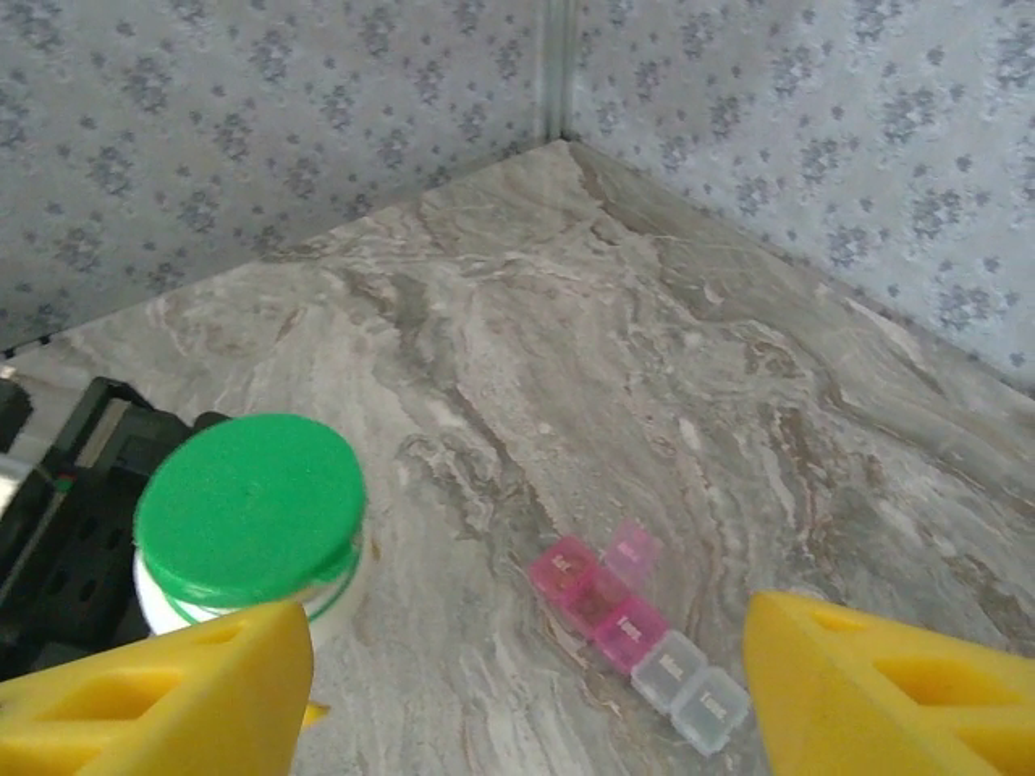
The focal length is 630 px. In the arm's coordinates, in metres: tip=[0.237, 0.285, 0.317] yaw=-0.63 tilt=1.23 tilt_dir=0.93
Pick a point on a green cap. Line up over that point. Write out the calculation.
Green cap: at (249, 516)
Where the gripper would land: below the image
Error right in the image ≈ -0.049 m
Error up in the image ≈ 0.023 m
Image right, in the arm's axes = (cos(yaw), sin(yaw)) = (cos(-0.63), sin(-0.63)) = (0.808, -0.589)
Image up, in the arm's axes = (-sin(yaw), cos(yaw)) = (0.589, 0.808)
Move = error right × image right + error up × image up = -0.049 × (0.808, -0.589) + 0.023 × (0.589, 0.808) = (-0.026, 0.047) m
Goal = tip + move = (0.237, 0.285) + (-0.026, 0.047) = (0.211, 0.332) m
Length of the move = √((-0.026)² + 0.047²) = 0.054 m
Lined up before the move (within 0.02 m)? 0.054 ≥ 0.02, so no
